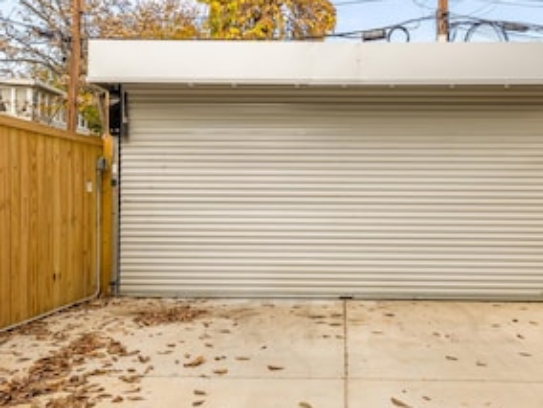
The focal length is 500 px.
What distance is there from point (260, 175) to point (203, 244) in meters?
1.10

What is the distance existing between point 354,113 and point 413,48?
1.06 metres

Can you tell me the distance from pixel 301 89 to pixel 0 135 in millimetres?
3069

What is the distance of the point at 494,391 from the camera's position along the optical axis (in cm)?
293

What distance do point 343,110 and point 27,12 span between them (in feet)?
30.0

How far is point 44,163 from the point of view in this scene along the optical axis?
17.5ft

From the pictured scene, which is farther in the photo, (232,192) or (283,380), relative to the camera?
(232,192)

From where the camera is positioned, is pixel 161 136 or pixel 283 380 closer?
pixel 283 380

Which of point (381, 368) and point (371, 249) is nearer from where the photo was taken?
point (381, 368)

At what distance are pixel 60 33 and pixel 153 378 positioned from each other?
10675 mm

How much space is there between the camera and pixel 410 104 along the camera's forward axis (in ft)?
19.2

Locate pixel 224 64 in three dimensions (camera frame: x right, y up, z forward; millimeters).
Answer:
(-466, 1527, 5612)

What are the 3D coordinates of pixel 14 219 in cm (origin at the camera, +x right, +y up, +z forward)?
(-227, -14, 488)

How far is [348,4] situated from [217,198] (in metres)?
6.32

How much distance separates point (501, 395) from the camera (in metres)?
2.86

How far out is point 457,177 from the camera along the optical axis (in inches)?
227

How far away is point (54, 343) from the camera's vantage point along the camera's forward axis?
439 cm

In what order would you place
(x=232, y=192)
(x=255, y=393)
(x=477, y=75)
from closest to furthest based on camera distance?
1. (x=255, y=393)
2. (x=477, y=75)
3. (x=232, y=192)

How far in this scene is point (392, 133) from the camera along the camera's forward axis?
5905 millimetres

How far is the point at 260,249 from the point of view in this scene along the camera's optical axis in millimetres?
6166

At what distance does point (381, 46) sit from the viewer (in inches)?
208

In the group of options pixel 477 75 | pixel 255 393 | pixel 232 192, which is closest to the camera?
pixel 255 393

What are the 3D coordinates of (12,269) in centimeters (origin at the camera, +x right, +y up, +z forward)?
(-228, -59, 487)
